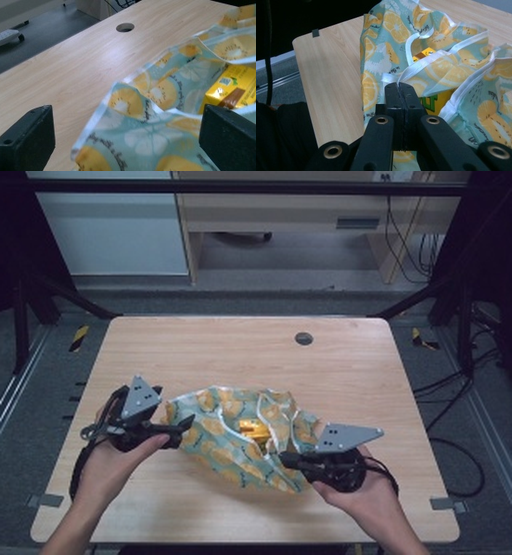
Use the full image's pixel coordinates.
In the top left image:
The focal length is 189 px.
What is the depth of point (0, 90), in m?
0.415
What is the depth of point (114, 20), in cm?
53.7
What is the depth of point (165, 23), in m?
0.485
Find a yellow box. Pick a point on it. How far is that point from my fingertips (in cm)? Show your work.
Where the fingertips would meet: pixel (122, 116), depth ≈ 11.4 cm
Yellow box: pixel (237, 85), depth ≈ 18.9 cm
Forward = object depth - fingertip depth = 18.9 - 11.4 = 7.5 cm
Right of the fingertips ≈ 12.2 cm
Down from the fingertips ≈ -2.7 cm
Straight-line distance = sqrt(forward^2 + right^2 + down^2) = sqrt(7.5^2 + 12.2^2 + (-2.7)^2) = 14.6 cm
